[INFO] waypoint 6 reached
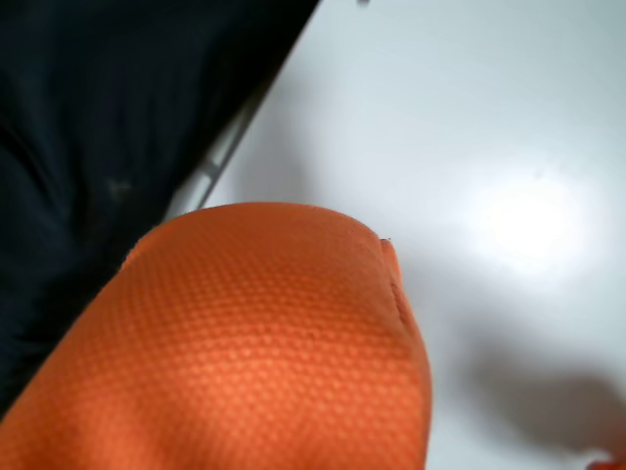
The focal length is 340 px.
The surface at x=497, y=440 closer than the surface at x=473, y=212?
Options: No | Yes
No
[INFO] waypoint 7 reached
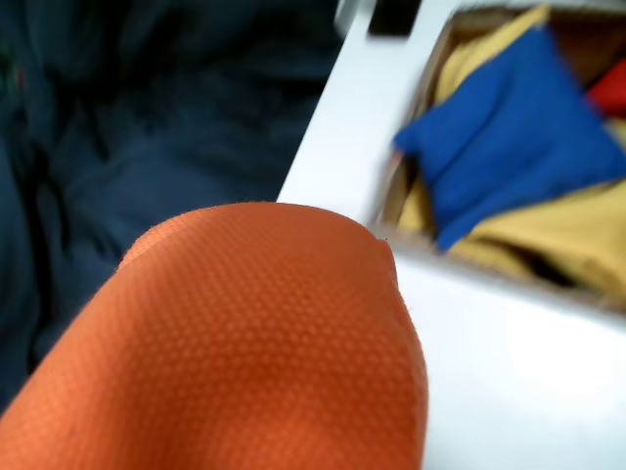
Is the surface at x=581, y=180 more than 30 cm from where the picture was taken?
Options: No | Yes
No
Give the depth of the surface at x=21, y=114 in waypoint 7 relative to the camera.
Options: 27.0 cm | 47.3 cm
47.3 cm
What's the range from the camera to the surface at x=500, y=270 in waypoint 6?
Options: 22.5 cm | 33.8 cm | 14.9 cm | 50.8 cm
22.5 cm
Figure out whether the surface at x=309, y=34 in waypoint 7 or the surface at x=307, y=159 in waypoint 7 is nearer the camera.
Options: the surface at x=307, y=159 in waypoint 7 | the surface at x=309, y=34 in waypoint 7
the surface at x=307, y=159 in waypoint 7
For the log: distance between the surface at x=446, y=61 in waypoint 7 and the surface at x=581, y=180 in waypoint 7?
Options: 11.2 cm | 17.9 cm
11.2 cm
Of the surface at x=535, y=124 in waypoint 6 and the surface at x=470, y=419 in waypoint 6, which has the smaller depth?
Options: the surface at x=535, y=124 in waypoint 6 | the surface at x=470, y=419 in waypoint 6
the surface at x=535, y=124 in waypoint 6
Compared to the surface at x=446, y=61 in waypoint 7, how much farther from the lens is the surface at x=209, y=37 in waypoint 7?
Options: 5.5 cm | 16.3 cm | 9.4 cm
16.3 cm
